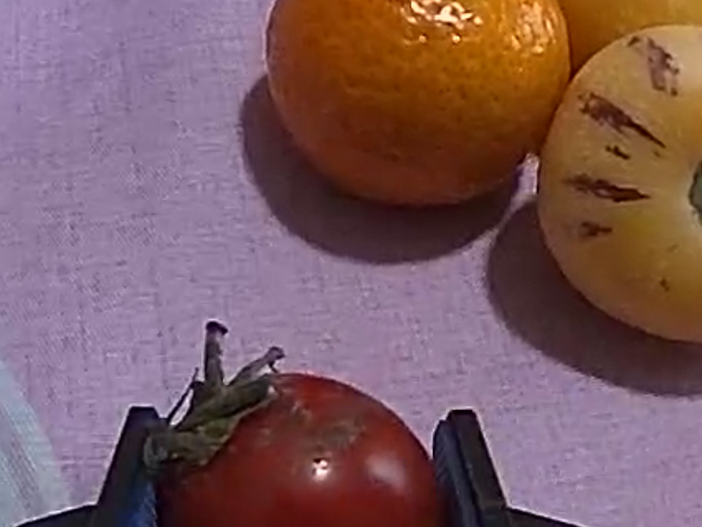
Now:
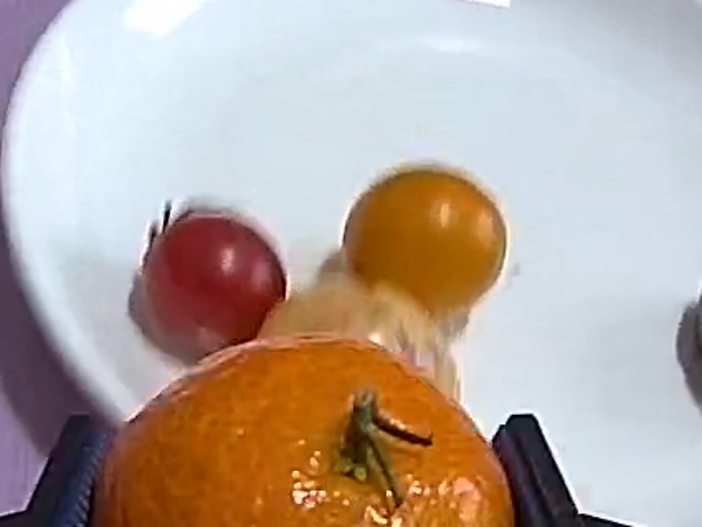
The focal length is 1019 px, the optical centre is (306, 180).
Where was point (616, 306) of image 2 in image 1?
out of view
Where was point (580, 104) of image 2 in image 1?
out of view
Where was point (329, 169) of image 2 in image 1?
out of view
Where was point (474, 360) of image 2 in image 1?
out of view
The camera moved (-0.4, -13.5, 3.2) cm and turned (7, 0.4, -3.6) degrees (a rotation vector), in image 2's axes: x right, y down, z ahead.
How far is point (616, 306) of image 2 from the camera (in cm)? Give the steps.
In image 1: out of view, so can't triangulate
Estimated depth ~ 26.6 cm
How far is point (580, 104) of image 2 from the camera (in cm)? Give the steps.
In image 1: out of view, so can't triangulate
Estimated depth ~ 33.2 cm
